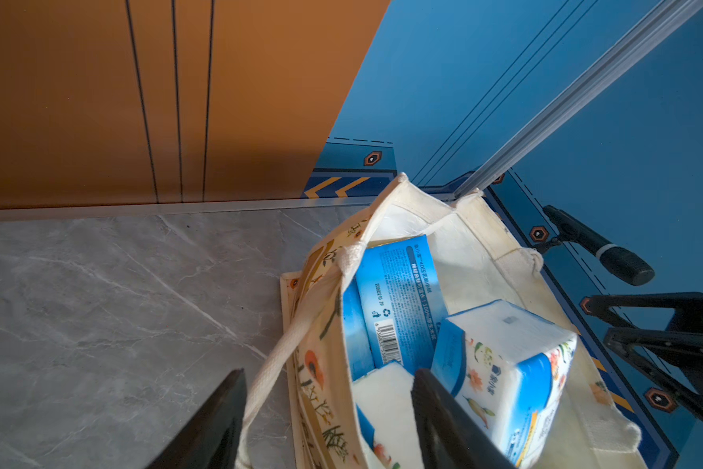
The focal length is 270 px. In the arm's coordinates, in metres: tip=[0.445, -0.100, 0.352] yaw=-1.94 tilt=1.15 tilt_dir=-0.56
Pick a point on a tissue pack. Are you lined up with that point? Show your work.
Tissue pack: at (502, 360)
Where the gripper would land if lowered straight down: (231, 427)
Error right in the picture ~ 0.157 m
Error up in the picture ~ 0.031 m
Picture right, in the arm's axes = (cos(yaw), sin(yaw)) = (cos(-1.94), sin(-1.94)) = (-0.361, -0.933)
Picture up, in the arm's axes = (-sin(yaw), cos(yaw)) = (0.933, -0.361)
Move = error right * picture right + error up * picture up = 0.157 * (-0.361, -0.933) + 0.031 * (0.933, -0.361) = (-0.028, -0.158) m
New position = tip + move = (0.445, -0.100) + (-0.028, -0.158) = (0.417, -0.258) m
Distance to move = sqrt((-0.028)**2 + (-0.158)**2) = 0.160 m
Lined up (within 0.02 m)? 0.160 >= 0.02, so no
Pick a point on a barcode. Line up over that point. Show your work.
Barcode: at (386, 329)
Where the gripper would land if lowered straight down: (231, 427)
Error right in the picture ~ 0.122 m
Error up in the picture ~ 0.076 m
Picture right, in the arm's axes = (cos(yaw), sin(yaw)) = (cos(-1.94), sin(-1.94)) = (-0.361, -0.933)
Picture up, in the arm's axes = (-sin(yaw), cos(yaw)) = (0.933, -0.361)
Move = error right * picture right + error up * picture up = 0.122 * (-0.361, -0.933) + 0.076 * (0.933, -0.361) = (0.027, -0.141) m
New position = tip + move = (0.445, -0.100) + (0.027, -0.141) = (0.472, -0.241) m
Distance to move = sqrt(0.027**2 + (-0.141)**2) = 0.144 m
Already lined up (within 0.02 m)? 0.144 >= 0.02, so no
